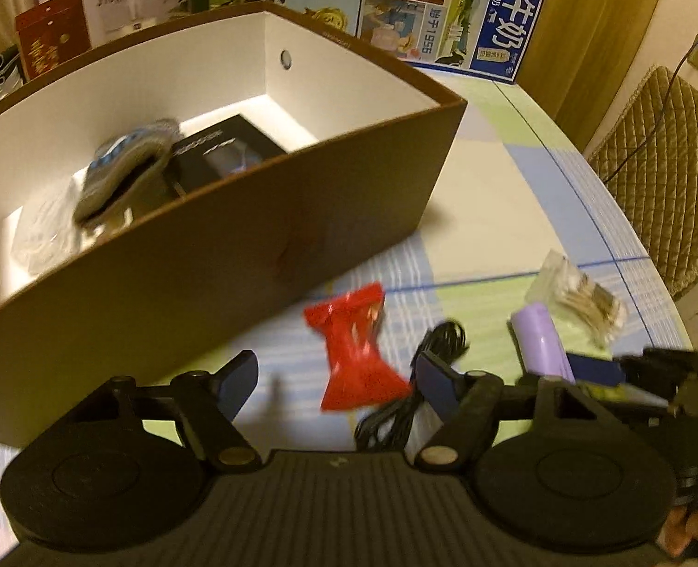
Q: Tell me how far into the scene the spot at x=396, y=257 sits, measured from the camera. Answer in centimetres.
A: ~24.9 cm.
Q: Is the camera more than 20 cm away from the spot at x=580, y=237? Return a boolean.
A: True
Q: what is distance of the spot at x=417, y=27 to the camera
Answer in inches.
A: ~14.9 in.
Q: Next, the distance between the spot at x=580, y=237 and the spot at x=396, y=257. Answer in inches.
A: ~8.2 in.
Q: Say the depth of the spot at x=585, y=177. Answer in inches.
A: ~13.8 in.
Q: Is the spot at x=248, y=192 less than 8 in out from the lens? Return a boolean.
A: True
